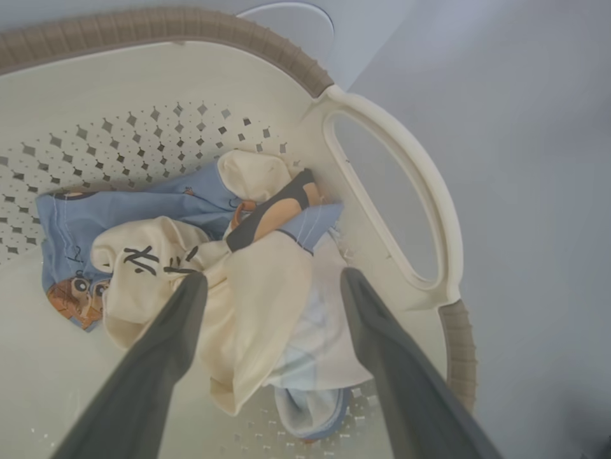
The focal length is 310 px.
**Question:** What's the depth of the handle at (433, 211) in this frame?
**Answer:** Close to 136 mm.

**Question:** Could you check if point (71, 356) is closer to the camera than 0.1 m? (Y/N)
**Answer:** N

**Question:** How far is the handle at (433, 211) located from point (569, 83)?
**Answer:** Close to 580 mm.

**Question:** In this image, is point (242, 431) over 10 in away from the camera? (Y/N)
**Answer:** N

